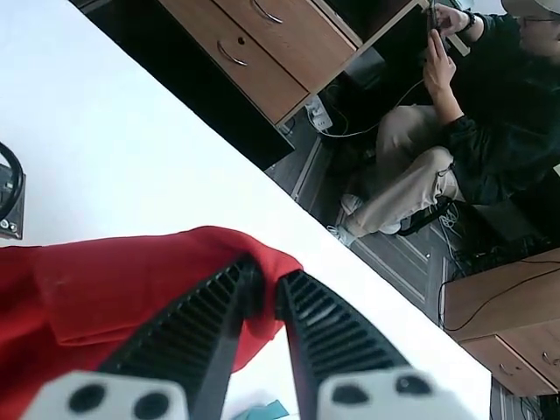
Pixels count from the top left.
How far into the scene is the point at (x=336, y=98), counting from the camera? Tell me briefly. Depth: 196.6 centimeters.
How far into the scene is the point at (x=65, y=89), counting from the camera? Tell me briefly. Depth: 34.3 centimeters.
How far into the scene is the point at (x=262, y=381), counting from the camera? Tell me briefly. Depth: 34.1 centimeters.
